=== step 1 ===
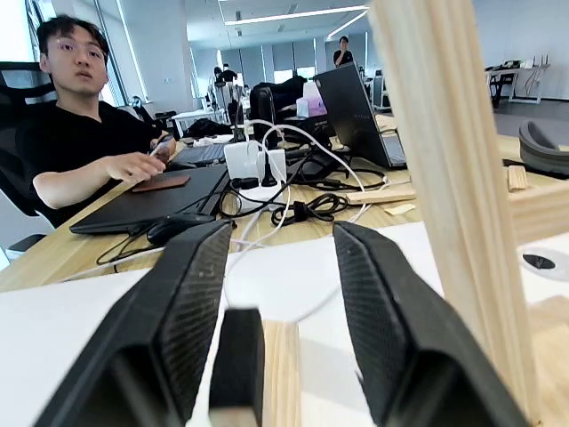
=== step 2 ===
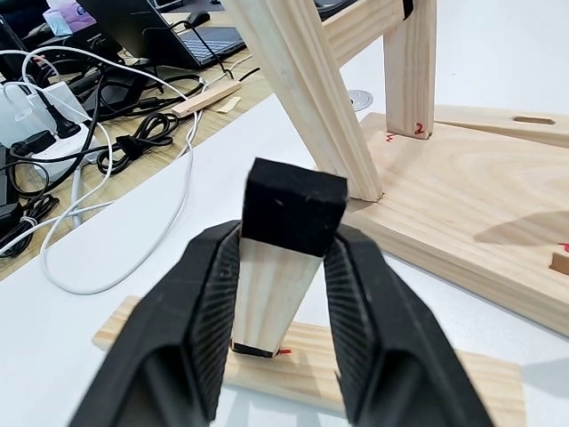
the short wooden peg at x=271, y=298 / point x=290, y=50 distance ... 11 cm
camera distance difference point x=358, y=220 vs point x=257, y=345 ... 6 cm
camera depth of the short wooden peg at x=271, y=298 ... 11 cm
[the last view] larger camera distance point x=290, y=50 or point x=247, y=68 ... point x=247, y=68
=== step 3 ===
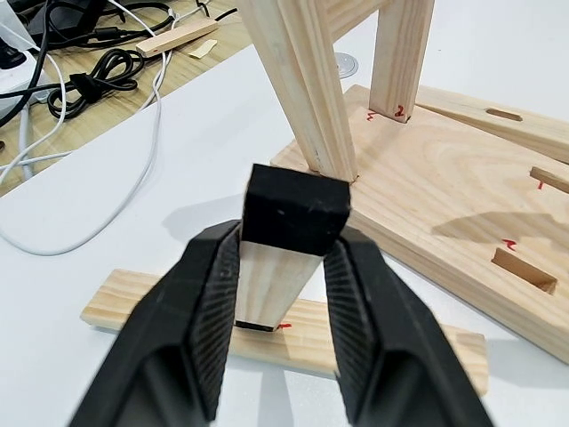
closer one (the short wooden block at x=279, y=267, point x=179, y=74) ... the short wooden block at x=279, y=267
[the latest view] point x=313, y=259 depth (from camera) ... 9 cm
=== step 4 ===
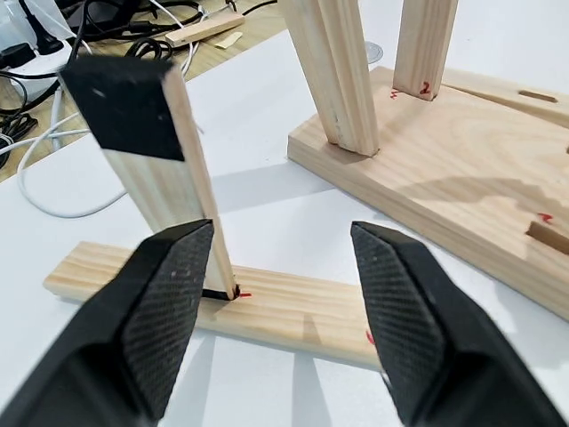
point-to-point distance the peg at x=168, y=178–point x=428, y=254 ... 9 cm
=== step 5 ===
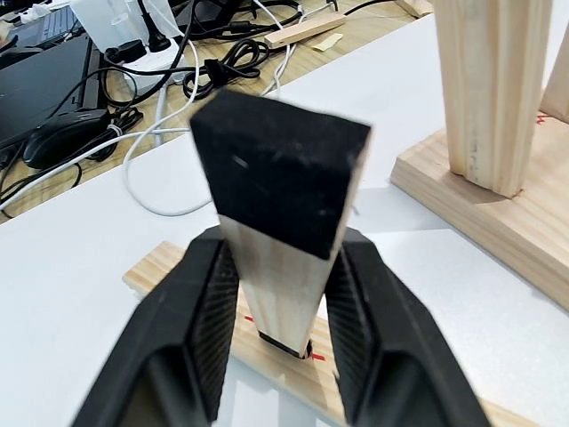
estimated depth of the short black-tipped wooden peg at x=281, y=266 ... 7 cm
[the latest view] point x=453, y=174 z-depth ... 17 cm
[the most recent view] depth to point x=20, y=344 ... 18 cm
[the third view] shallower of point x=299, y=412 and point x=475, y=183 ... point x=299, y=412
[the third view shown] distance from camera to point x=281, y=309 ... 12 cm
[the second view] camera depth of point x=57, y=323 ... 21 cm
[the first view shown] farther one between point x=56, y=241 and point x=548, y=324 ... point x=56, y=241
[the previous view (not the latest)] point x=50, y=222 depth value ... 22 cm
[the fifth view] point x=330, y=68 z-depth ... 33 cm
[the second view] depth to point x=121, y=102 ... 50 cm
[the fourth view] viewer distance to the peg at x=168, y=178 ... 10 cm
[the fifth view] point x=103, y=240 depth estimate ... 23 cm
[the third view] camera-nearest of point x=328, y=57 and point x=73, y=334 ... point x=328, y=57
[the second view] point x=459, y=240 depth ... 17 cm
